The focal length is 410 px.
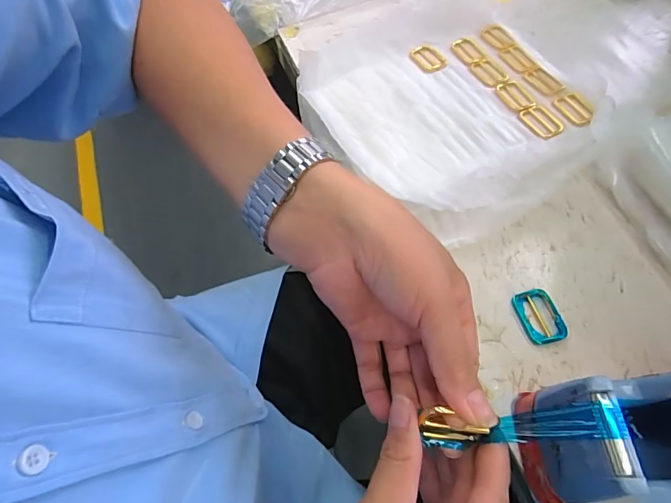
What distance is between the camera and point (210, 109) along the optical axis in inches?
9.69

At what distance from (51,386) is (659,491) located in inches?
12.44

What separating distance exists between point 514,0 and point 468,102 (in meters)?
0.227

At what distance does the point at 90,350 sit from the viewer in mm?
191

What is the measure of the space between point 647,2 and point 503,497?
0.635m

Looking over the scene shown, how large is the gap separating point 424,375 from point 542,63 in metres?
0.405

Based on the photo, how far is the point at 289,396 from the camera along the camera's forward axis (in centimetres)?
40.3

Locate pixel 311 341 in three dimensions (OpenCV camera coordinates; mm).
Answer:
(-25, 92, 414)

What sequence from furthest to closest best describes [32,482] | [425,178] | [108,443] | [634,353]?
1. [425,178]
2. [634,353]
3. [108,443]
4. [32,482]

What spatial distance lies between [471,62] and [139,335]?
465 millimetres

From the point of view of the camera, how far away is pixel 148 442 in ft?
0.682

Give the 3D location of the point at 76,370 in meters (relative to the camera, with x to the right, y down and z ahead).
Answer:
(-0.116, 0.054, 0.182)

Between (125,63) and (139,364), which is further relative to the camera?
(125,63)

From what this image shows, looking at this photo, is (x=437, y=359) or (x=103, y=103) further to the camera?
(x=103, y=103)

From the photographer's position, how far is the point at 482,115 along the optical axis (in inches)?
17.31

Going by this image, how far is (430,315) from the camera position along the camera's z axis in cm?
20.9

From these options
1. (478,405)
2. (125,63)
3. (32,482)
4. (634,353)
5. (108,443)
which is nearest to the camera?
(32,482)

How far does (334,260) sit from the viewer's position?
0.220 m

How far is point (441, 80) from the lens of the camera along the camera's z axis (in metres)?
0.478

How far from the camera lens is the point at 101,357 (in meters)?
0.195

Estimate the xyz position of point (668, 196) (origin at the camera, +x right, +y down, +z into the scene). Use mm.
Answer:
(274, -45, 335)

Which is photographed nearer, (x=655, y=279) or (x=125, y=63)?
(x=125, y=63)

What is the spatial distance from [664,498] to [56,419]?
1.023 ft
